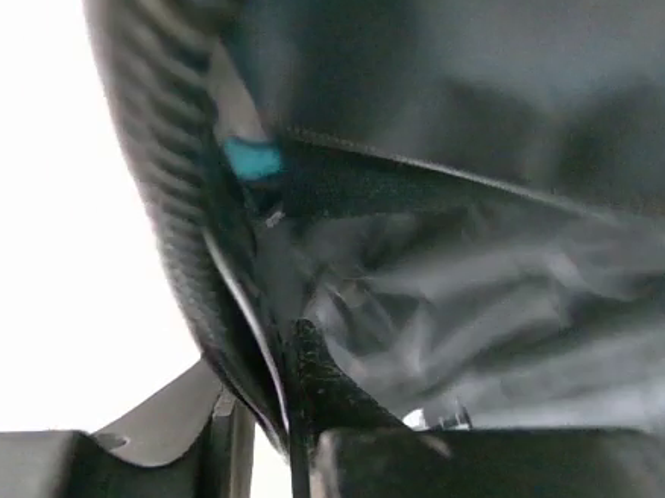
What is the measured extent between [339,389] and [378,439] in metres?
0.062

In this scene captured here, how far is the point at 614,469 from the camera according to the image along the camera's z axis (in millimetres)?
33

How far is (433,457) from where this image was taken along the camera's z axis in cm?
3.3

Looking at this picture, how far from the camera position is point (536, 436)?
3.4 centimetres

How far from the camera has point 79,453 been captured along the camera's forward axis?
3.3 cm

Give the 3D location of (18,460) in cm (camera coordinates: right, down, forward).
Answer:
(-1.8, 1.2, 3.2)

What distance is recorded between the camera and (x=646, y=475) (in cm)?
3.4

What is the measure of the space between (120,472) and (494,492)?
2.5cm

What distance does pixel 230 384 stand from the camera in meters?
0.099

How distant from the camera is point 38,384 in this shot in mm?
387

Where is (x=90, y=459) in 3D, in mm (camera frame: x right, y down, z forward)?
(-15, 13, 35)

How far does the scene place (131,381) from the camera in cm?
40.9

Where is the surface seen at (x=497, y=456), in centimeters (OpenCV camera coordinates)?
(0.9, 1.2, 3.3)

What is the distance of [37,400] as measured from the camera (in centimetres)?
40.1
